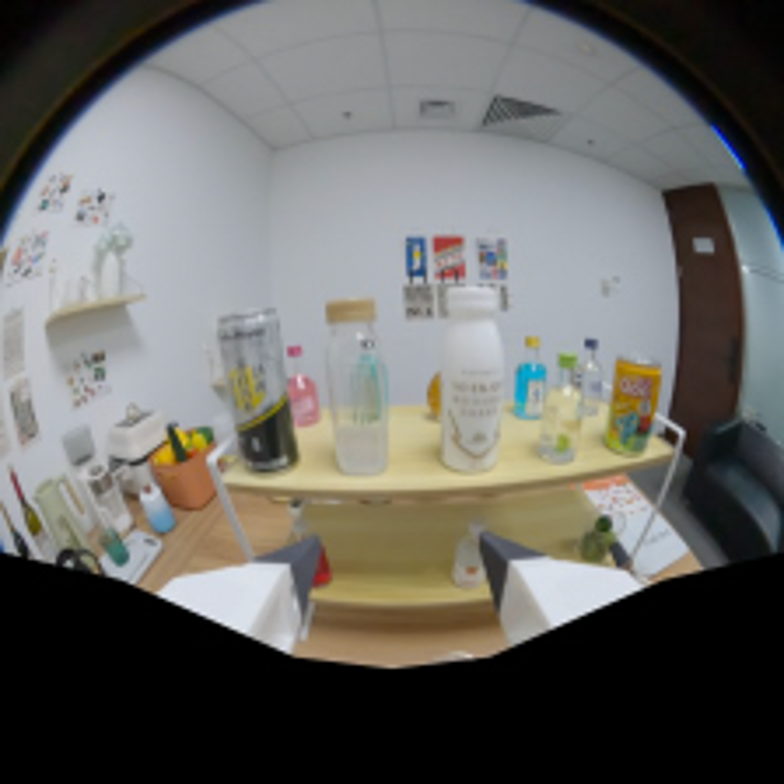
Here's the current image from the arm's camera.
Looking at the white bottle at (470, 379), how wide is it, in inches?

1.8 in

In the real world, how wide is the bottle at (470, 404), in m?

0.046 m

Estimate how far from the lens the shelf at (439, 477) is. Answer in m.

0.245 m

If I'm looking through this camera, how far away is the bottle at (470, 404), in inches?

9.0 in

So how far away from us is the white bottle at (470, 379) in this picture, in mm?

223 mm

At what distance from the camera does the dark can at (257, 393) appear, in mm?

231 mm

